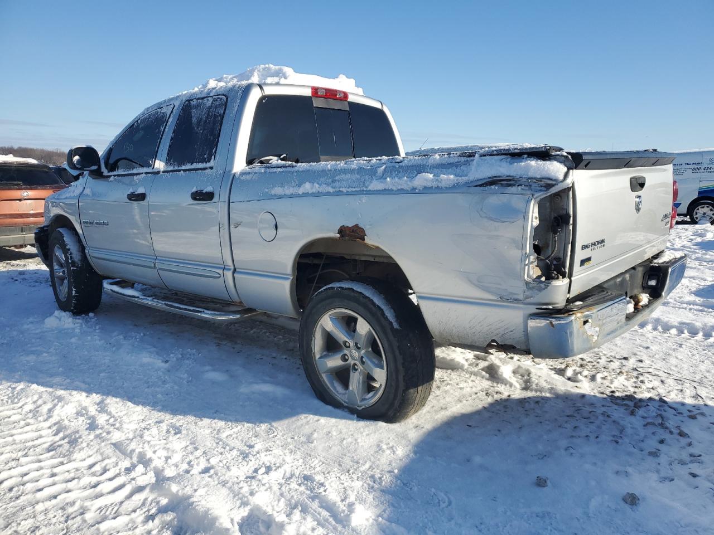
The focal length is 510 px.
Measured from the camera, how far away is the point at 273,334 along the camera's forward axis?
15.2 ft

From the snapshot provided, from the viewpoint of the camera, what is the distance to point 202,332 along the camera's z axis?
4738 millimetres

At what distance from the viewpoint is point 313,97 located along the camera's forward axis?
4176 mm

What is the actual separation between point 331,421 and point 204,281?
5.10ft

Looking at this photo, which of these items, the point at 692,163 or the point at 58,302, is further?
the point at 692,163

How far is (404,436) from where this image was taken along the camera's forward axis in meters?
2.83

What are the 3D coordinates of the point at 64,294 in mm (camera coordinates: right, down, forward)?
(-3051, 283, 5352)

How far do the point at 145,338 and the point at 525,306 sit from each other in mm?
3469

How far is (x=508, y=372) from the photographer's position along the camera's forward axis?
3.67 meters

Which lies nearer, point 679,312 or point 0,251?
point 679,312

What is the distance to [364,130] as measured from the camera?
183 inches

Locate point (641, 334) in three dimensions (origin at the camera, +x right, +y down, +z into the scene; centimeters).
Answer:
(251, 59, 452)

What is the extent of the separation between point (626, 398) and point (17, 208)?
9450 mm

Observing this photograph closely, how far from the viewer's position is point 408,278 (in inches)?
109

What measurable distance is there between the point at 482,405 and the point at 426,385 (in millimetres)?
565

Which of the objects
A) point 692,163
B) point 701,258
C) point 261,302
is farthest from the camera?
point 692,163

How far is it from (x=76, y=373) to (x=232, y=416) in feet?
4.80

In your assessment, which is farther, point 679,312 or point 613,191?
point 679,312

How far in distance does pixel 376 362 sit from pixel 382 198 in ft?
3.05

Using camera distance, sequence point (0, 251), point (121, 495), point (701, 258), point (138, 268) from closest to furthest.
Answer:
point (121, 495) < point (138, 268) < point (701, 258) < point (0, 251)

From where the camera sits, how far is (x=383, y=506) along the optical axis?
2266mm

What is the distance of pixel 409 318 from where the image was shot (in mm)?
2846

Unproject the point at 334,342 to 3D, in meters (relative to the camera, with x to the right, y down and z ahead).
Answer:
(-0.14, 0.48, 3.26)
